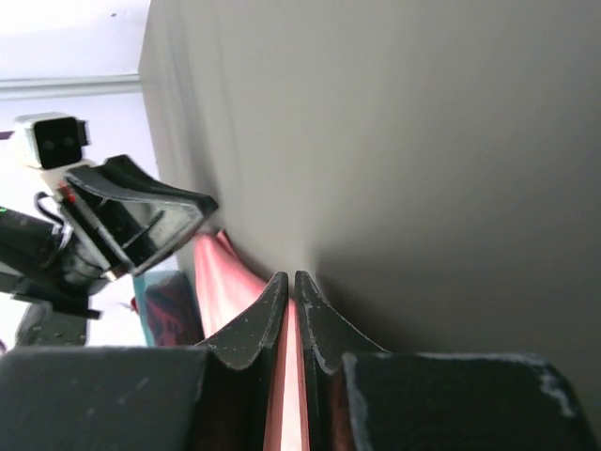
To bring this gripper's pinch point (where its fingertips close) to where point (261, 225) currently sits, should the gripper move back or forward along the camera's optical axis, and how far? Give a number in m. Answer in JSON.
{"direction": "forward", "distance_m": 0.060}

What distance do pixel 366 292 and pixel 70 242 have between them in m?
0.32

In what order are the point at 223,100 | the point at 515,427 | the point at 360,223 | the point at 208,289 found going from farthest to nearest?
1. the point at 208,289
2. the point at 223,100
3. the point at 360,223
4. the point at 515,427

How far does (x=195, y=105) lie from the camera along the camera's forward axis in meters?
0.30

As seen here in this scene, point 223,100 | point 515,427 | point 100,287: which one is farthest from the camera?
point 100,287

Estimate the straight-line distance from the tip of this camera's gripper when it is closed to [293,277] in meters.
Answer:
0.03

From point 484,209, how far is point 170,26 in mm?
353

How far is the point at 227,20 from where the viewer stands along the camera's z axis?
193mm

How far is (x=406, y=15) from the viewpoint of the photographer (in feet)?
0.28

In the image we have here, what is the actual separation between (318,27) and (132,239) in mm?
243

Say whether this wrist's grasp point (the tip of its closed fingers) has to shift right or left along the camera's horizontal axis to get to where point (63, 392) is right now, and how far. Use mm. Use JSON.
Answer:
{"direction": "left", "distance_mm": 17}

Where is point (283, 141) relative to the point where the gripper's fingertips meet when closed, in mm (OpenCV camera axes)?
(-4, -58, 11)

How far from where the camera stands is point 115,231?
0.984 ft

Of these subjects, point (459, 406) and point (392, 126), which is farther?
point (392, 126)

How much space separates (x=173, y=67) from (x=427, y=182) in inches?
13.75

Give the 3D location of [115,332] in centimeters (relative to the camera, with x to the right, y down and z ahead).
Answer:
(-41.1, 23.1, 81.4)

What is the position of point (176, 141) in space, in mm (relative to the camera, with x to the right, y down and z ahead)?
(-147, -103, 434)

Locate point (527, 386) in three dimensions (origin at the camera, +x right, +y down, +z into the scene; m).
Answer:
(0.020, 0.014, 0.032)

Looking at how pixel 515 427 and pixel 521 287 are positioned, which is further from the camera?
pixel 521 287

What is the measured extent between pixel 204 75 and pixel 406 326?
228 millimetres

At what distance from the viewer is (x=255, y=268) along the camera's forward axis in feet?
0.77

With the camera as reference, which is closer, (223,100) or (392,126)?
(392,126)

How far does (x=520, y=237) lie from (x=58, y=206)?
0.34 metres

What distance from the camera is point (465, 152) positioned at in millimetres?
77

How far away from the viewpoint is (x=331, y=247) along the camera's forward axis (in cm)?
14.0

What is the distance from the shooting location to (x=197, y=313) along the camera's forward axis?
0.60m

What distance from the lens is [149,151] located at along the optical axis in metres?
0.77
